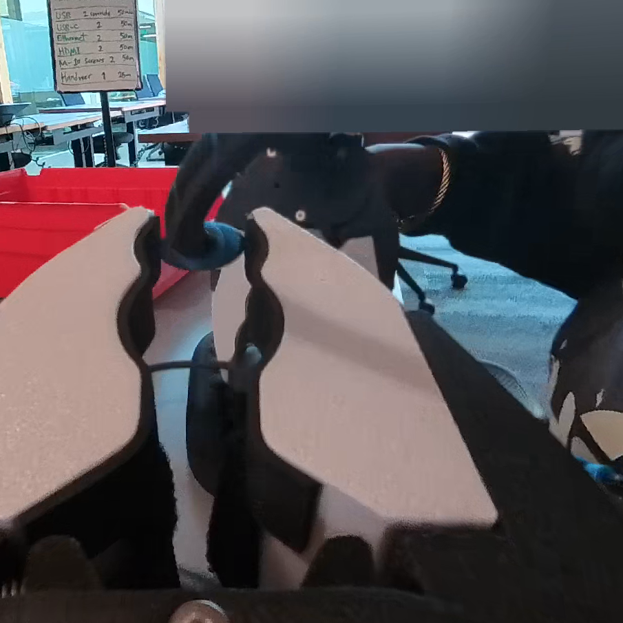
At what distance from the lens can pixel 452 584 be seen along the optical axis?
0.209 ft

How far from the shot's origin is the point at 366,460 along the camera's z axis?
7.4cm

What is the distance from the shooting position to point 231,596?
5.5 cm

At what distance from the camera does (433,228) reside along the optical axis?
0.407 meters

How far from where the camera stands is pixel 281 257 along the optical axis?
0.107 metres

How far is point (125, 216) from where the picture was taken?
11.2cm

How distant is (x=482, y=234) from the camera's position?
1.340ft

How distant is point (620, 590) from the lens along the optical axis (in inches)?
2.63

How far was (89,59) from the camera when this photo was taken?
1423 millimetres
